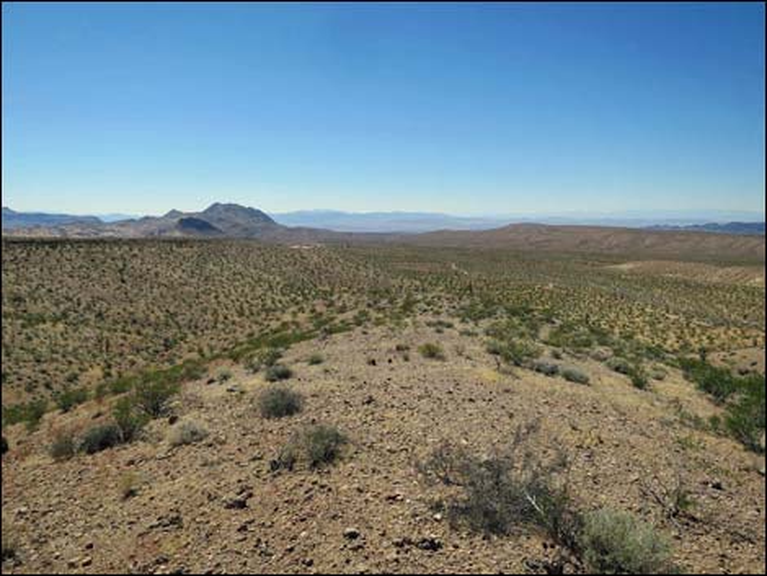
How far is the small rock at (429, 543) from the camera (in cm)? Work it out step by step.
Opposite edges: (417, 542), (442, 545)
Real span ~ 29.8 cm
Span in pixels = sqrt((442 - 417)**2 + (545 - 542)**2) = 25 px
Focal length ~ 480 px
Depth = focal length * real span / span in pixels = 480 * 29.8 / 25 = 572.2 cm
